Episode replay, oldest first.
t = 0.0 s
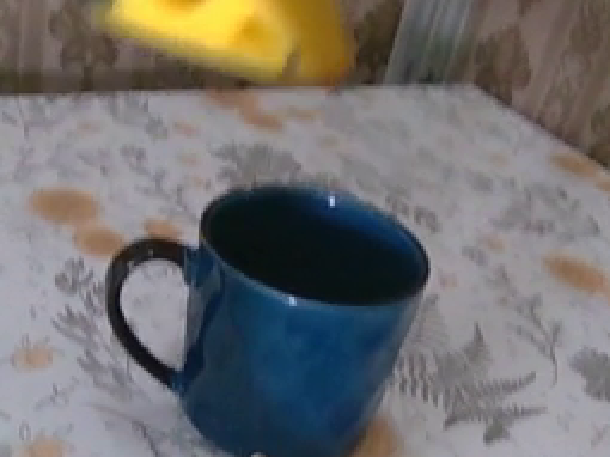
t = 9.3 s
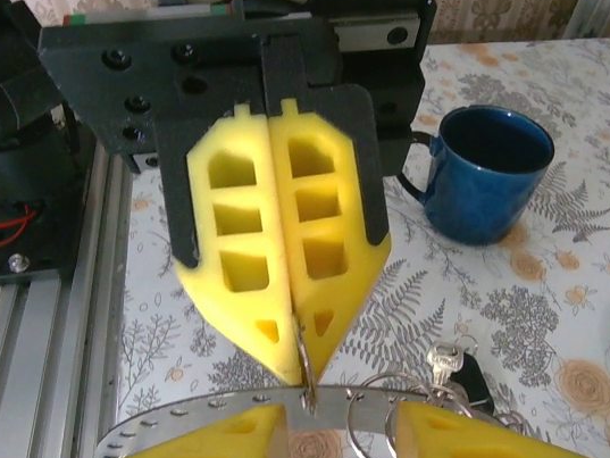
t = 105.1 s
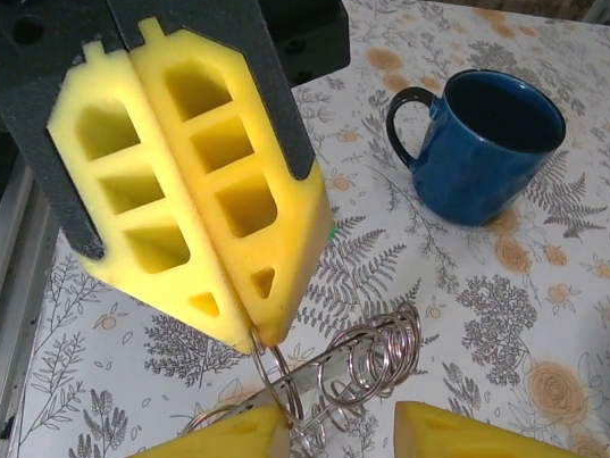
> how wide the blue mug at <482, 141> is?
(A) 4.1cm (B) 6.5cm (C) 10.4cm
(C) 10.4cm
